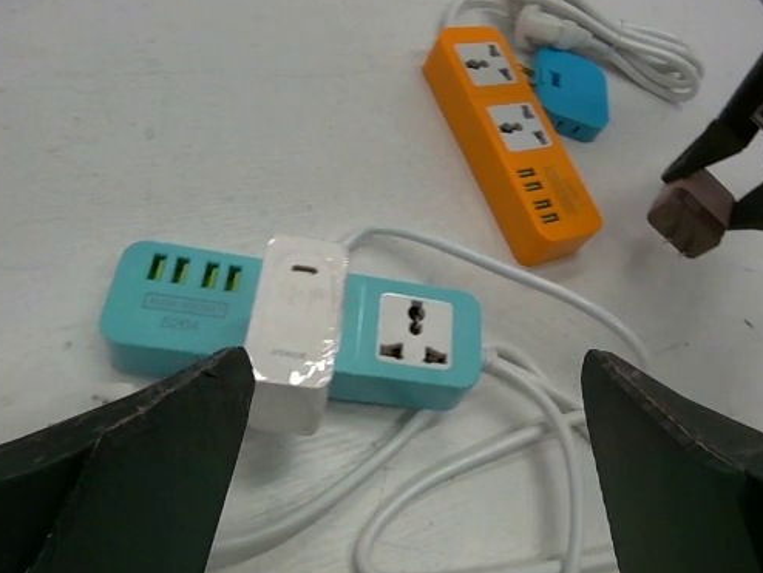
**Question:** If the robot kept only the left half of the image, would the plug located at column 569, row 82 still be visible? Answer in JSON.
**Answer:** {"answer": "no"}

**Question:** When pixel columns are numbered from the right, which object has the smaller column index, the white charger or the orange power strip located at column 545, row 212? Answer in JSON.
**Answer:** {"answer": "the orange power strip"}

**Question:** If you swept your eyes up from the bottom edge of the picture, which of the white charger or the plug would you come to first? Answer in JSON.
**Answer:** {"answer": "the white charger"}

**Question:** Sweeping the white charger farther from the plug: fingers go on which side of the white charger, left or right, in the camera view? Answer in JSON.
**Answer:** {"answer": "right"}

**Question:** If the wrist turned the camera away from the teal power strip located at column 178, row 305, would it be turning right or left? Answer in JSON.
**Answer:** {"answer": "right"}

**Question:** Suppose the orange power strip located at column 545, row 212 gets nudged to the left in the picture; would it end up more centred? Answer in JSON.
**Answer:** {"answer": "yes"}

